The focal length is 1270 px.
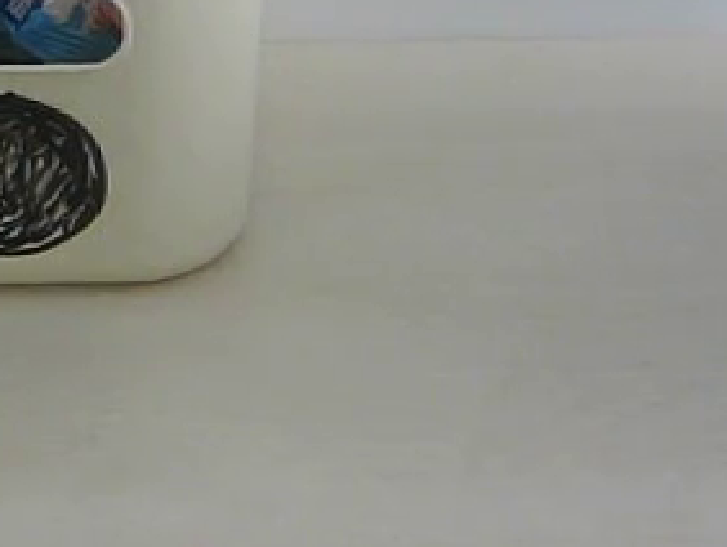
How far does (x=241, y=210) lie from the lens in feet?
1.602

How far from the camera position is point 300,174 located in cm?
55.5

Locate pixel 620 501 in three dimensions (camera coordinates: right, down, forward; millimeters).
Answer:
(78, 69, 385)

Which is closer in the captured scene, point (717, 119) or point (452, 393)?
point (452, 393)

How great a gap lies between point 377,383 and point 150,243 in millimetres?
100

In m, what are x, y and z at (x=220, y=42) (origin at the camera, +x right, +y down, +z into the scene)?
(-0.048, -0.077, 0.429)

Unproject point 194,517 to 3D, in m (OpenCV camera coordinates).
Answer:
(-0.050, 0.072, 0.371)

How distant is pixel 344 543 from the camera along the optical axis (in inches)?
14.34

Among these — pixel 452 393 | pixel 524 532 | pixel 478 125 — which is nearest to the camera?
pixel 524 532

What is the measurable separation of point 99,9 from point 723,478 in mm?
255

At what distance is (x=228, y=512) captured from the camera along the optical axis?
0.374m

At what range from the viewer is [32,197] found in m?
0.441

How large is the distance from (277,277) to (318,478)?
0.379ft

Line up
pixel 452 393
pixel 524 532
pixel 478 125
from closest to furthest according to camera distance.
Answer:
pixel 524 532 → pixel 452 393 → pixel 478 125

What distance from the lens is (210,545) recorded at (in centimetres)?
36.2

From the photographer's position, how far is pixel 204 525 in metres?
0.369

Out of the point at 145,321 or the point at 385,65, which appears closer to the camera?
the point at 145,321

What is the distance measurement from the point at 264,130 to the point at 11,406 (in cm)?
22.0

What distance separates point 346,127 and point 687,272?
0.178 meters

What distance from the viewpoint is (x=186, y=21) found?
0.415 m

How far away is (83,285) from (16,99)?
0.267 ft

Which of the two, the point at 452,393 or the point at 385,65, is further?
the point at 385,65

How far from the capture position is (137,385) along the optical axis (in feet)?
1.389
